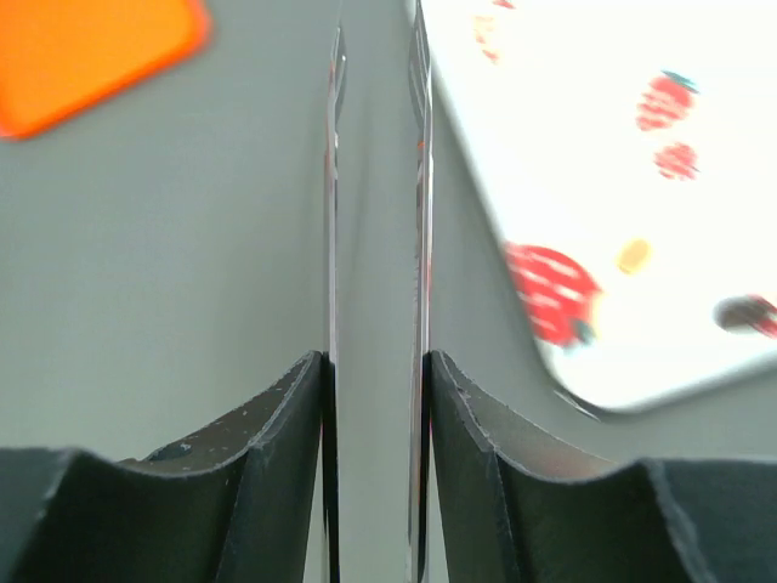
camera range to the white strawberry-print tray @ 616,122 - 33.9 cm
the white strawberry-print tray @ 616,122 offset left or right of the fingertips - 16.8 cm right
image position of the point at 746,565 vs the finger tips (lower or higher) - lower
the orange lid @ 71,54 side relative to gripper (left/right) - left
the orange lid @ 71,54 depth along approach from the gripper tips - 31.5 cm
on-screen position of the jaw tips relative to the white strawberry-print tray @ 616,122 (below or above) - below
